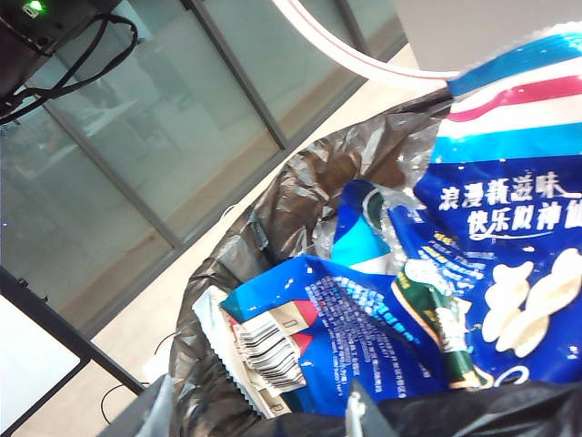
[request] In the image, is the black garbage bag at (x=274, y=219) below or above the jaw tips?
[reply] In the image, the black garbage bag at (x=274, y=219) is above the jaw tips.
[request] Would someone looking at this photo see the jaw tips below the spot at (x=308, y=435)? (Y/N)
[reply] N.
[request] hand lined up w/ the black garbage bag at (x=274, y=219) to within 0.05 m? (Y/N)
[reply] N
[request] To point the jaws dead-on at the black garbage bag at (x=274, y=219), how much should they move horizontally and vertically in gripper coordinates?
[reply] Shift 0.9 cm to the left and 6.1 cm down.
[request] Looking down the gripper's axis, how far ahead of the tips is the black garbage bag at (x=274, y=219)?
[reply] Still 16.7 cm.
